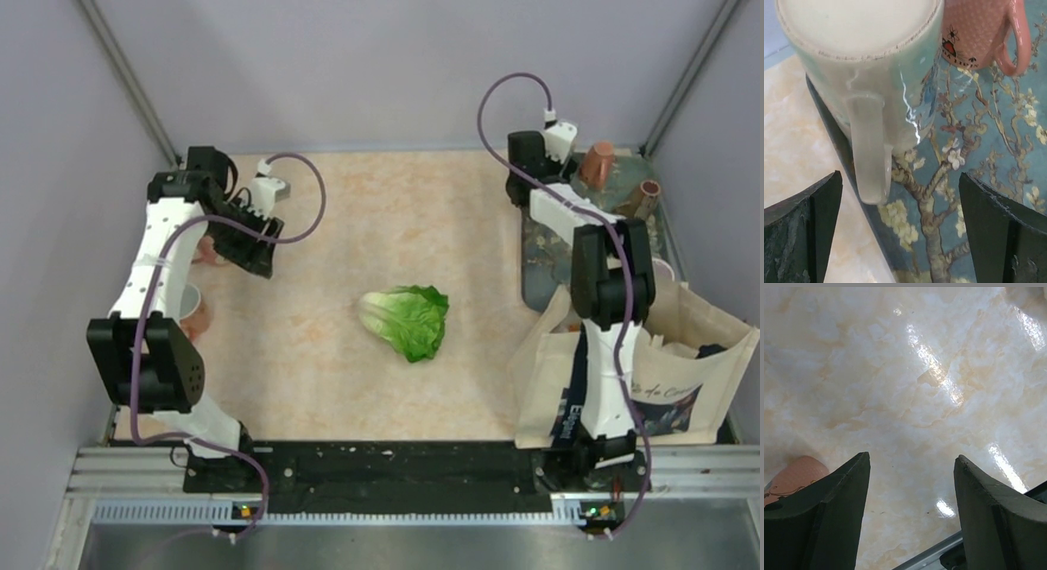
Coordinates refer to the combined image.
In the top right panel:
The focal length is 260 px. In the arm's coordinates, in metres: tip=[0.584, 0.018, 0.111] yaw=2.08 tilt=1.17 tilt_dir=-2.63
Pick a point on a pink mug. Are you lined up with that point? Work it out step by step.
Pink mug: pixel (978, 30)
Going straight down, the gripper lands at: (903, 193)
Error right in the picture ≈ 0.062 m
Error up in the picture ≈ 0.125 m
Picture right, in the arm's axes = (cos(yaw), sin(yaw)) = (cos(2.08), sin(2.08)) = (-0.487, 0.873)
Picture up, in the arm's axes = (-sin(yaw), cos(yaw)) = (-0.873, -0.487)
Move = error right * picture right + error up * picture up = 0.062 * (-0.487, 0.873) + 0.125 * (-0.873, -0.487) = (-0.139, -0.007) m
New position = tip + move = (0.584, 0.018) + (-0.139, -0.007) = (0.445, 0.011) m
Distance to move = sqrt((-0.139)^2 + (-0.007)^2) = 0.139 m
Lined up (within 0.02 m)? 0.139 >= 0.02, so no
